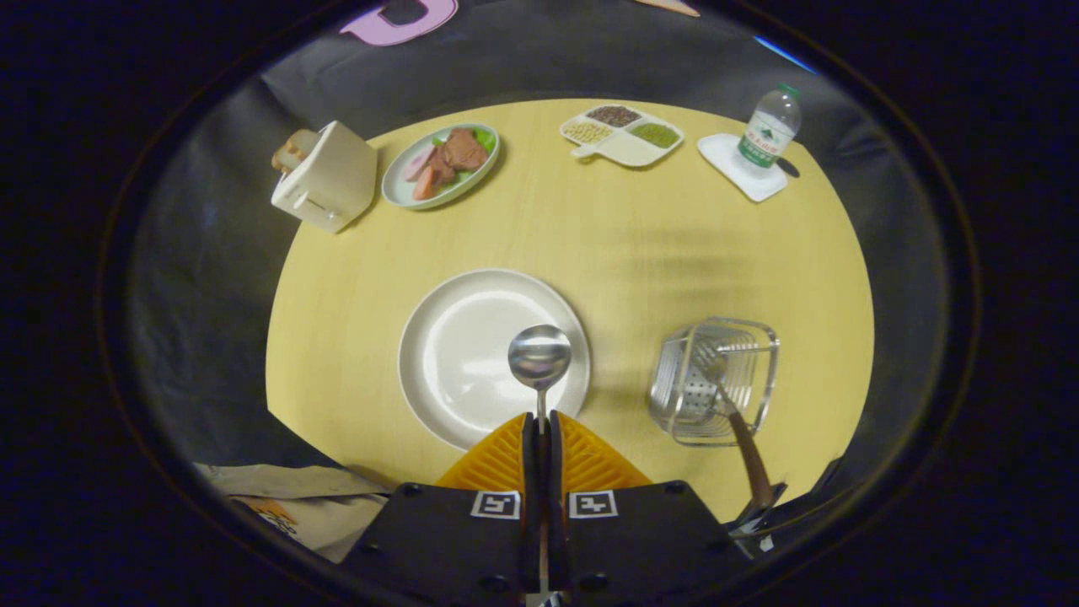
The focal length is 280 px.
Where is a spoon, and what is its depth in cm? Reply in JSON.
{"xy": [541, 348], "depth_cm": 15.1}
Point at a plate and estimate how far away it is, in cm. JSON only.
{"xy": [466, 394], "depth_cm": 27.9}
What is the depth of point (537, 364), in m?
0.150
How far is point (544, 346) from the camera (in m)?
0.152
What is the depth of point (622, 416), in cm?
25.2
